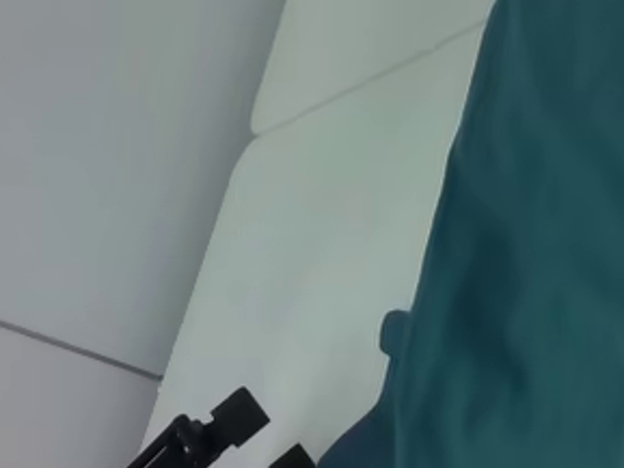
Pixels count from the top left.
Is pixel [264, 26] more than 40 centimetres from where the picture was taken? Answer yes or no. yes
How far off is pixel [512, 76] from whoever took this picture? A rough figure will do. 0.59 metres
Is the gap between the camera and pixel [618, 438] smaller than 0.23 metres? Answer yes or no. no
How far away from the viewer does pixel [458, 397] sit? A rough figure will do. 0.52 metres
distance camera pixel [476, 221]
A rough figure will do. 0.57 metres
